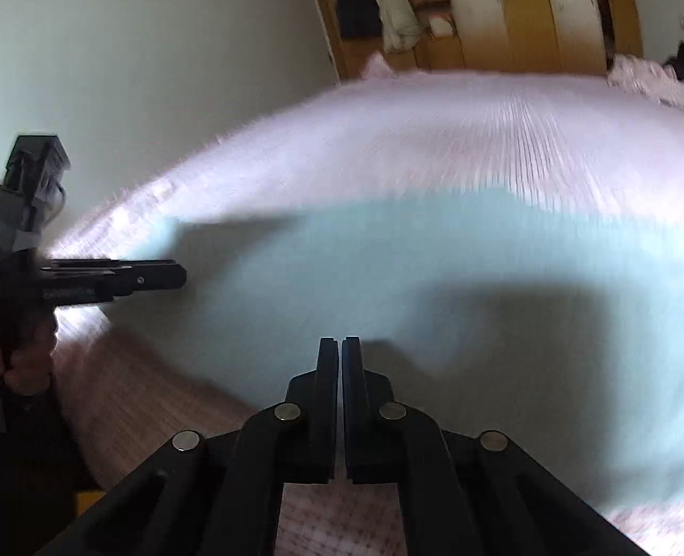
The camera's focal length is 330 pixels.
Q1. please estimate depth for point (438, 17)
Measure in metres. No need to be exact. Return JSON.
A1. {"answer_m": 2.12}

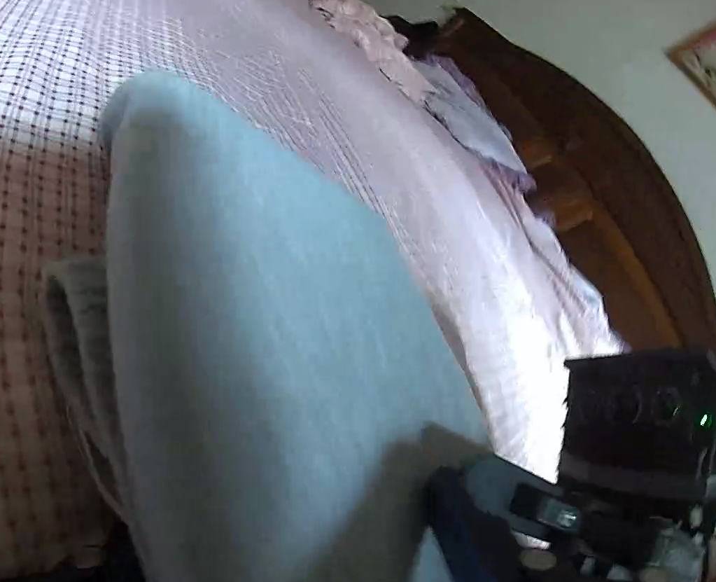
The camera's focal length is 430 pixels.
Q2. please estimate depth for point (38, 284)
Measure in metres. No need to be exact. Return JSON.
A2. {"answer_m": 0.09}

